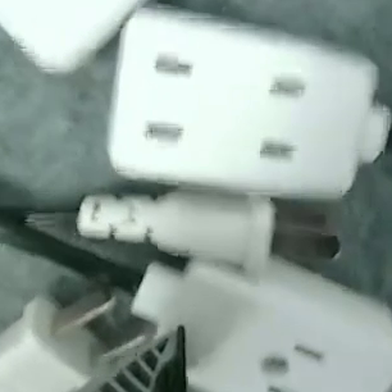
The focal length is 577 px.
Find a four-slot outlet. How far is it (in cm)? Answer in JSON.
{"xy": [241, 104], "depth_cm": 9.9}
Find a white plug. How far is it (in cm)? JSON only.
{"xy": [195, 222], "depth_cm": 11.3}
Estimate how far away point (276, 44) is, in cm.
9.7
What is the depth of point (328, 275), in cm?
13.1
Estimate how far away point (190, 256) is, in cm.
12.2
